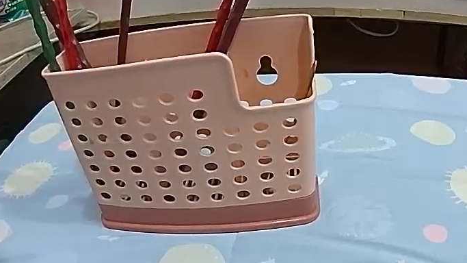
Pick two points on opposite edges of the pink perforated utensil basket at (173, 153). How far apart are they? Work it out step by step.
Physical span ≈ 16.1 cm
Edge pixels: (175, 26), (196, 232)
Apparent span = sqrt((196 - 175)^2 + (232 - 26)^2) = 207 px
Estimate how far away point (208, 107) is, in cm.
26.7
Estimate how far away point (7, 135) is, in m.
0.69
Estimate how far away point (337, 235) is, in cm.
31.8
